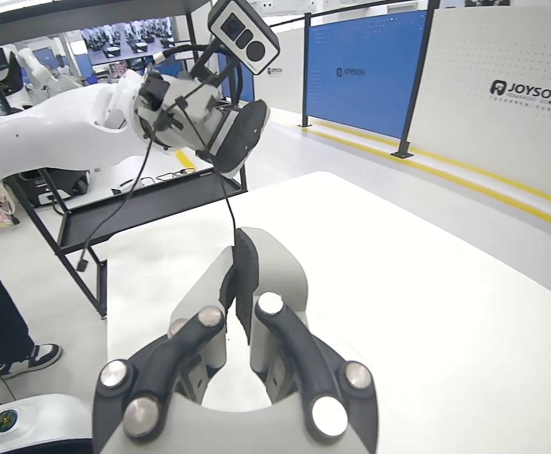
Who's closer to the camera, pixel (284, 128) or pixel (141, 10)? It looks like pixel (141, 10) is nearer.
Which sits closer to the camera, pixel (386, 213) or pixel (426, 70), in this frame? Pixel (386, 213) is nearer the lens.
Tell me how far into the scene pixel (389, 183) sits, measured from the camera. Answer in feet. It's 6.1 ft away.
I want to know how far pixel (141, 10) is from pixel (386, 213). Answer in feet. That's roughly 3.0 ft.
